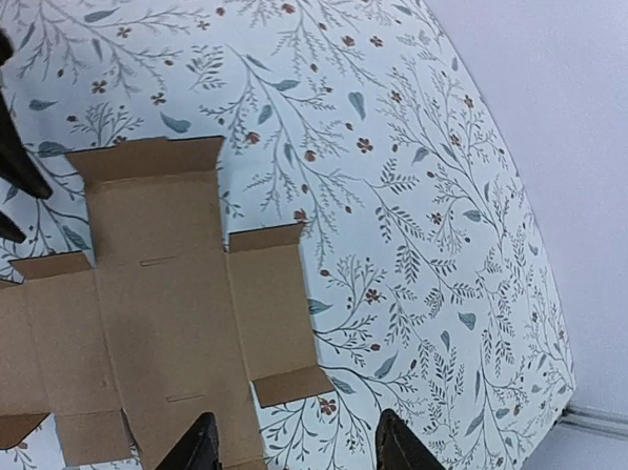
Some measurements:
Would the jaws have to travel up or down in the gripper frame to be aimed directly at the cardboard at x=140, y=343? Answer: down
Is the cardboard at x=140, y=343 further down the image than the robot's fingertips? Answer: no
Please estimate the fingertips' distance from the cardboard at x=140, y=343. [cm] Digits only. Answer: 19.1
